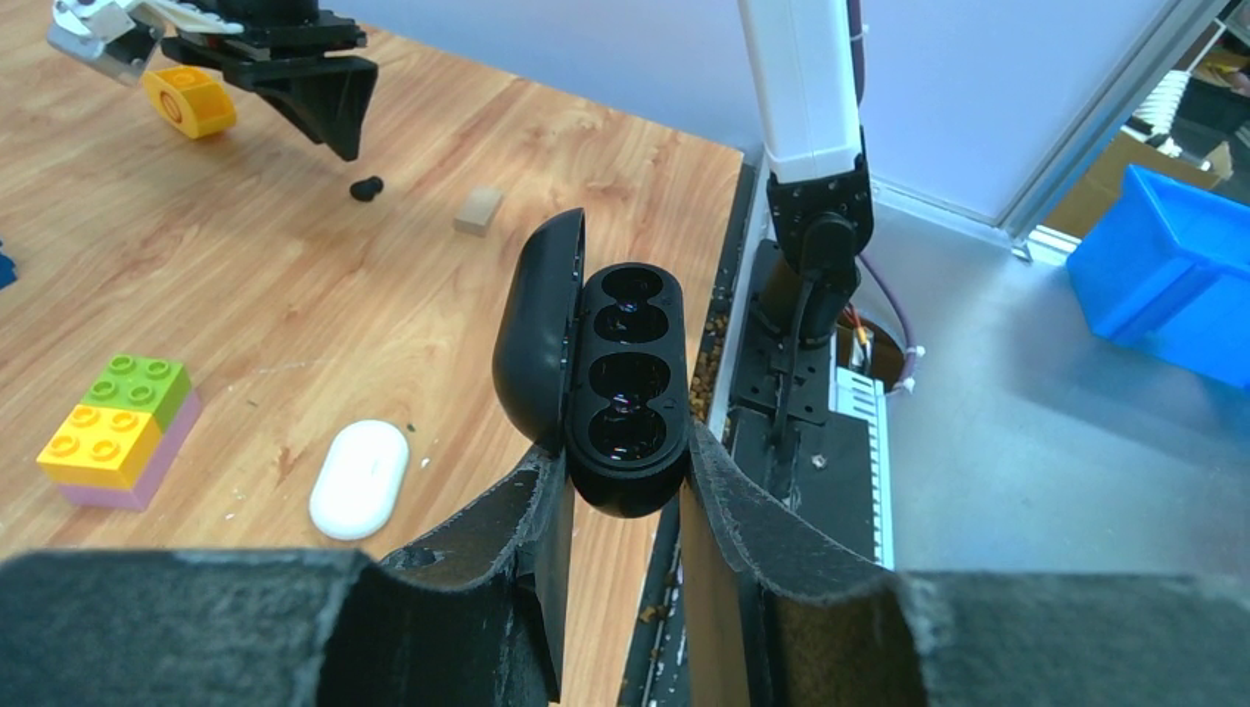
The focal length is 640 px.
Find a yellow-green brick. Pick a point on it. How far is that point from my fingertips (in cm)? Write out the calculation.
Where the fingertips would meet: at (630, 434), depth ~ 14.9 cm
Yellow-green brick: at (140, 383), depth ~ 30.8 cm
Forward = object depth - fingertip depth = 30.8 - 14.9 = 15.9 cm
Right of the fingertips ~ -24.1 cm
Down from the fingertips ~ -0.6 cm
Total distance = sqrt(forward**2 + right**2 + down**2) = sqrt(15.9**2 + (-24.1)**2 + (-0.6)**2) = 28.9 cm
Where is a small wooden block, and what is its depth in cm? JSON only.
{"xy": [479, 206], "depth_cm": 50.3}
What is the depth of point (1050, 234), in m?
0.732
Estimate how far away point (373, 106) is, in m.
0.583
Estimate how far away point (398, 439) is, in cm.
34.1
